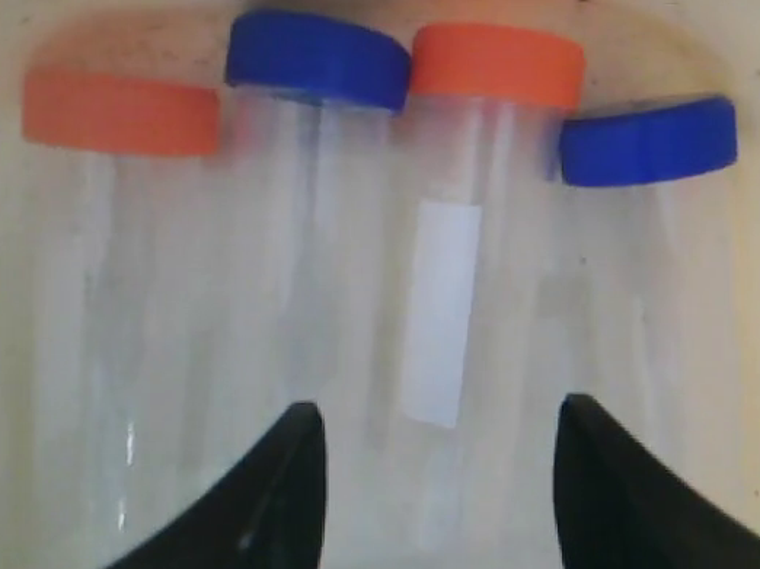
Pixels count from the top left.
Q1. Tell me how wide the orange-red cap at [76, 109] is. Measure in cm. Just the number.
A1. 1.4

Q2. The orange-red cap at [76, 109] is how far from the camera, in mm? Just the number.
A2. 129

